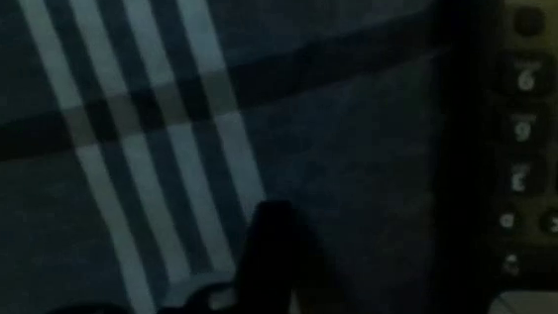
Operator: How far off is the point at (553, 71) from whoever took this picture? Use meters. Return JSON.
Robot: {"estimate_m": 0.13}
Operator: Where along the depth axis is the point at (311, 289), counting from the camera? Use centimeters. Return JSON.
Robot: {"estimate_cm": 16}
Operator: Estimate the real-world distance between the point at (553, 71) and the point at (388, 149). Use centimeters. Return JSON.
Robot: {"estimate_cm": 4}
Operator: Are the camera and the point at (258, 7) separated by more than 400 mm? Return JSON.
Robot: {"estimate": false}
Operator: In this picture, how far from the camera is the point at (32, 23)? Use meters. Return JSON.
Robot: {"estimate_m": 0.16}
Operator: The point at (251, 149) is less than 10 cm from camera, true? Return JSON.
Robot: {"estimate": false}
